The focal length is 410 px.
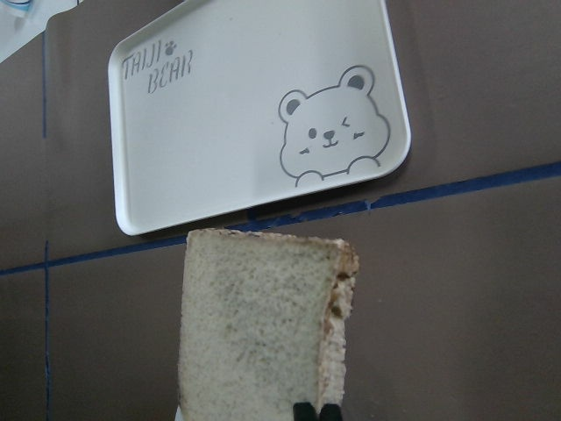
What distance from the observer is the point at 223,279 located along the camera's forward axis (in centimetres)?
15.8

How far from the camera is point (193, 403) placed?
158 millimetres

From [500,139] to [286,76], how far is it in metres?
0.210

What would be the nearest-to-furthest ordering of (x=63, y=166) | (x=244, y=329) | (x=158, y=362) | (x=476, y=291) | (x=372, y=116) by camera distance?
(x=244, y=329)
(x=476, y=291)
(x=372, y=116)
(x=158, y=362)
(x=63, y=166)

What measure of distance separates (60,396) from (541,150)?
64.5 cm

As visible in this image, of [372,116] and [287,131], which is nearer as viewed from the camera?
[372,116]

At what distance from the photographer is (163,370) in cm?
46.7

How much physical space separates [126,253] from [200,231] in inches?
15.53

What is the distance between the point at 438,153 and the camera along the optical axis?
32.7cm

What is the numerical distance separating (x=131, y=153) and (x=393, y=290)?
1.242ft

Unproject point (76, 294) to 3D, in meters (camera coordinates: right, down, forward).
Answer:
(-0.289, 0.120, 0.571)

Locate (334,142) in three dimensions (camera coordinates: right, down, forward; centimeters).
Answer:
(4.9, -6.2, 37.6)

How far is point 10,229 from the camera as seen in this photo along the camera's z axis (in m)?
0.691

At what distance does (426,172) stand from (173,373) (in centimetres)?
34.6

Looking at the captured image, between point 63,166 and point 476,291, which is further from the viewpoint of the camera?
point 63,166

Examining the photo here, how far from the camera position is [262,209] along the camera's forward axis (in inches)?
16.25

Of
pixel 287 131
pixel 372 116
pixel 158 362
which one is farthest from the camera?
pixel 158 362

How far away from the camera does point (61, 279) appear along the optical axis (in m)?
0.594

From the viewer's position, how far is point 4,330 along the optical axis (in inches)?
26.35

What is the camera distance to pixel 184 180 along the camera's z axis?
477 mm

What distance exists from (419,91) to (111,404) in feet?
1.658

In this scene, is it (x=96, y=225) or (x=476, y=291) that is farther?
(x=96, y=225)

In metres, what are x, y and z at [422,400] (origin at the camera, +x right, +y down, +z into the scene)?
(0.109, 0.149, 0.315)
